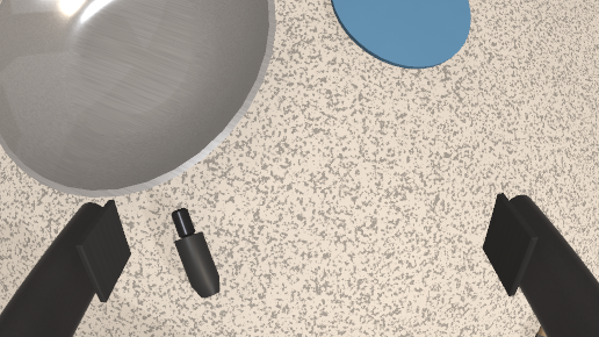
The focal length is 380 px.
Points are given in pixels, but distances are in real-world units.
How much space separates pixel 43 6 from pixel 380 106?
19.9 centimetres

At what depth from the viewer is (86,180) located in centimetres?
15.2

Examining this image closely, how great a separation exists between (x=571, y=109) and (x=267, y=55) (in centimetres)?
21.6

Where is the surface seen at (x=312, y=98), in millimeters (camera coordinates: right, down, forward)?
(7, -37, 200)

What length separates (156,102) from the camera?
0.187 meters

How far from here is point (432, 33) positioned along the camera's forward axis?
0.208m

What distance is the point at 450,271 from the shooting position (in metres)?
0.200

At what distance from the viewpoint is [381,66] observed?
20.6cm

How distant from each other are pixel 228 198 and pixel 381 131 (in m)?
0.089

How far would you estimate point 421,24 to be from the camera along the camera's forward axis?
0.207 metres

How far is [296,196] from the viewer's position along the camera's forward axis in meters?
0.195

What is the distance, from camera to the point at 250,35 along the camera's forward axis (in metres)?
0.173

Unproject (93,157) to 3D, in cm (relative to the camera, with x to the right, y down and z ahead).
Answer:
(-10.1, -0.5, 16.8)

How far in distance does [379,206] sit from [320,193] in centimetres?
3.2
